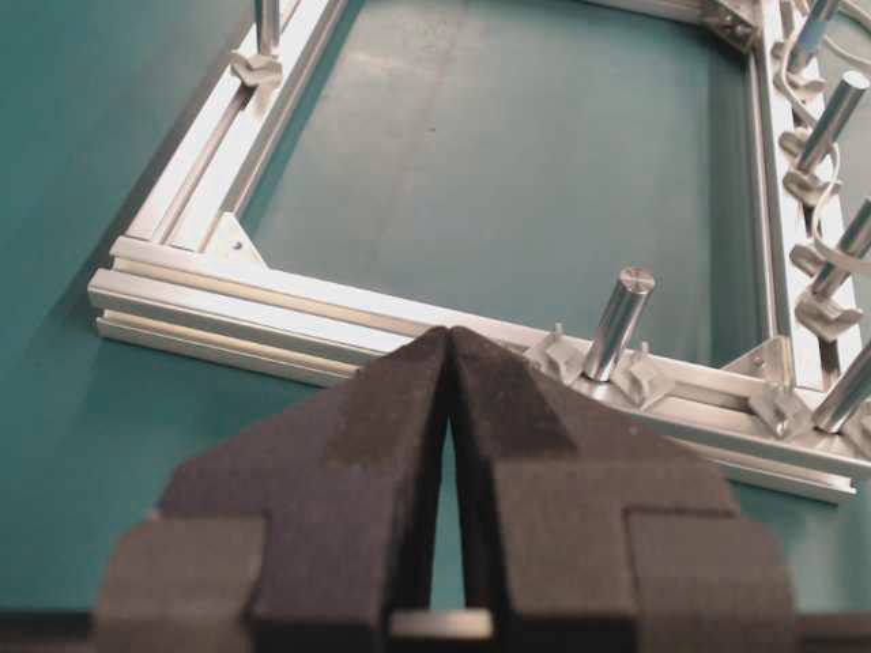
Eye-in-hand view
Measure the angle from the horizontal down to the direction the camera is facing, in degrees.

50

